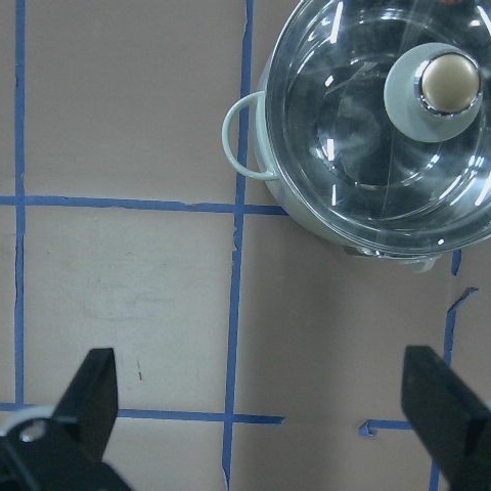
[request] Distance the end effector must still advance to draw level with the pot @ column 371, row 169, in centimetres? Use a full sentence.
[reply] Depth-wise, along the approach, the pot @ column 371, row 169 lies in front of the fingers by 32.8 centimetres.
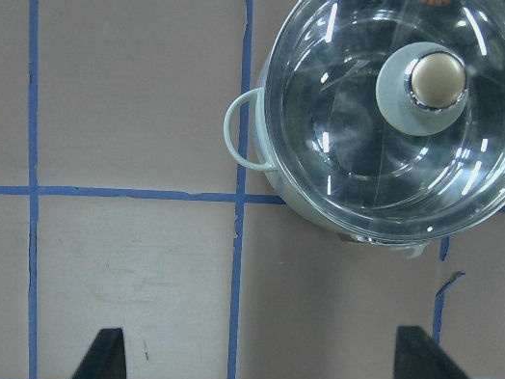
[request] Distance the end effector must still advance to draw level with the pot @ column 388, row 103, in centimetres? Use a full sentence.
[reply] Depth-wise, along the approach, the pot @ column 388, row 103 lies in front of the fingers by 20.5 centimetres.
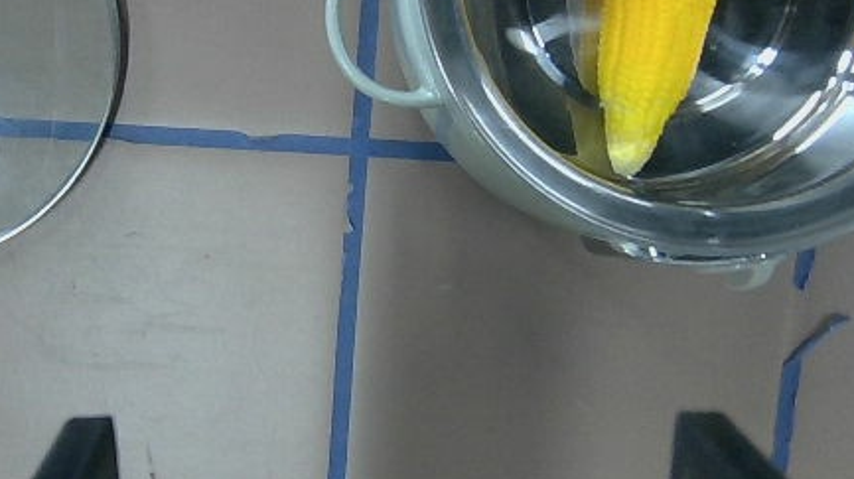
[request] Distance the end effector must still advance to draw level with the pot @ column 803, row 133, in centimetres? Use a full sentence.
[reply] Depth-wise, along the approach, the pot @ column 803, row 133 lies in front of the fingers by 26.3 centimetres.
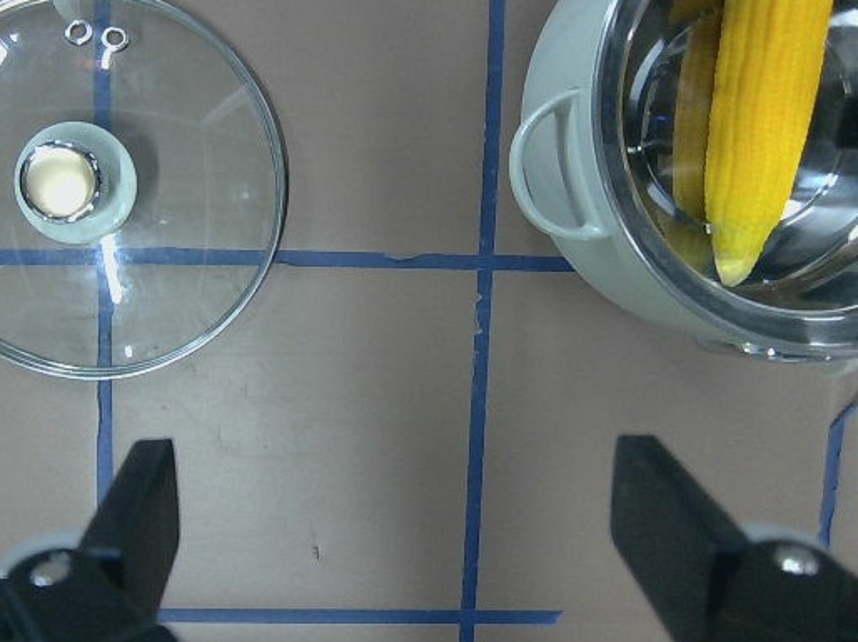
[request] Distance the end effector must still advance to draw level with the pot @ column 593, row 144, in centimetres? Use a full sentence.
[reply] Depth-wise, along the approach, the pot @ column 593, row 144 lies in front of the fingers by 21.5 centimetres.
